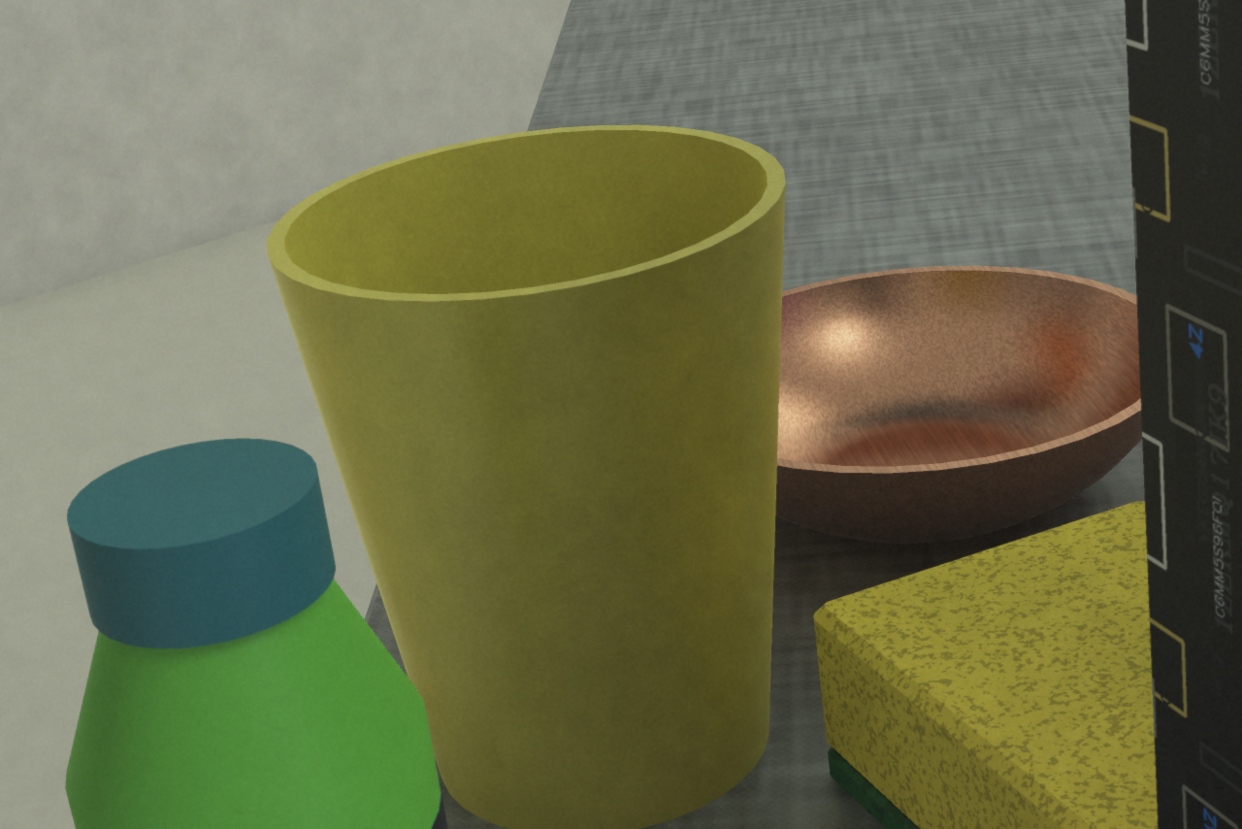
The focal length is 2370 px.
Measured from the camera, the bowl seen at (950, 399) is 549mm away.
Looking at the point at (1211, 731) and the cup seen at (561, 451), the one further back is the cup seen at (561, 451).
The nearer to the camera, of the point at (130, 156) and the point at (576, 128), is the point at (576, 128).
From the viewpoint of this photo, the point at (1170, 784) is 297mm away.
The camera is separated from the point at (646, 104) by 831mm.
